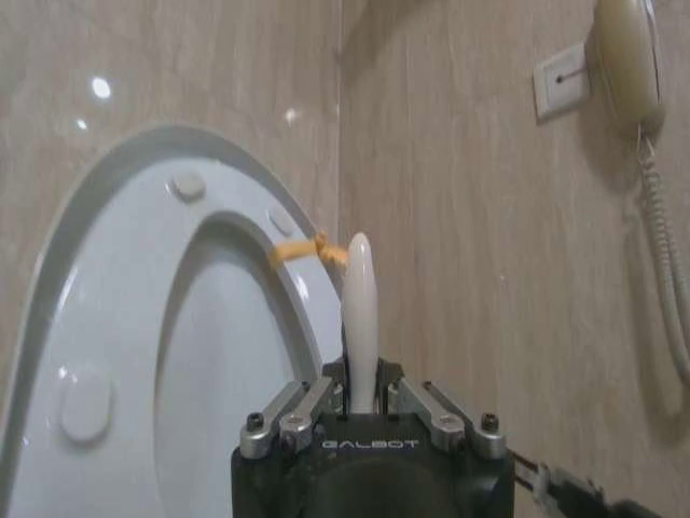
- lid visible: YES.
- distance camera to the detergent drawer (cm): Not in frame.
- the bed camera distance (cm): No bed in view.
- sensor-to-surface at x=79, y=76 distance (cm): 52.6
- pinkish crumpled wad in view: NO.
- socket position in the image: x=561, y=81
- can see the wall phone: YES.
